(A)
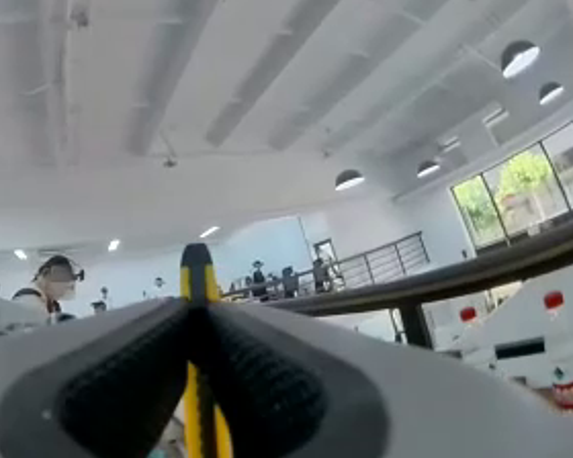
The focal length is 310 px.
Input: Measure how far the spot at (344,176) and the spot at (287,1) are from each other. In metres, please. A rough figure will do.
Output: 2.9 metres.
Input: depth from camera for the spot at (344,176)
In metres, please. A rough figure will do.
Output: 5.1 metres.
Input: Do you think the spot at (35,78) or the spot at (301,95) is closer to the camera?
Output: The spot at (35,78).
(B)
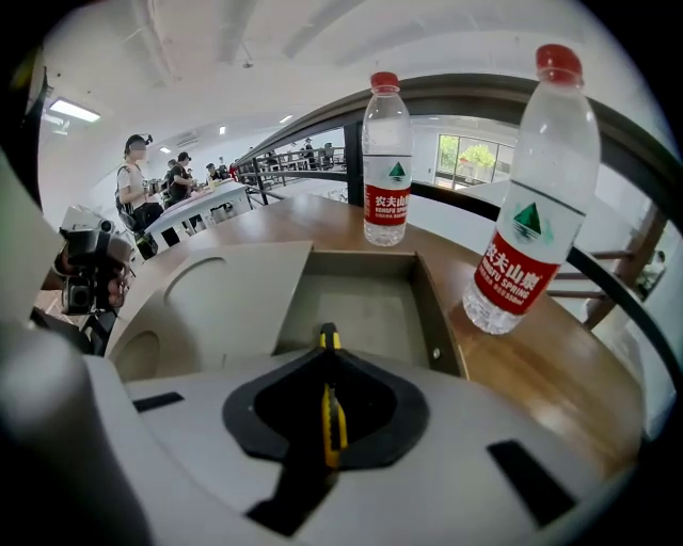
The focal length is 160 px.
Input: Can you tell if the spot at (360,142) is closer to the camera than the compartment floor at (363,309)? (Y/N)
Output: N.
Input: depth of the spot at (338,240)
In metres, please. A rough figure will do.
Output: 0.3 metres.
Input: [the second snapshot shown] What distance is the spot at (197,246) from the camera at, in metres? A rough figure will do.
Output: 0.3 metres.
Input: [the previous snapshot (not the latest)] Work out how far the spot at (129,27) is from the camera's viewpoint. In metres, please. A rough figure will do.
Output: 2.2 metres.
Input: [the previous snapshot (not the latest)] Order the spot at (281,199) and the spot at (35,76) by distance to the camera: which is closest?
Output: The spot at (35,76).
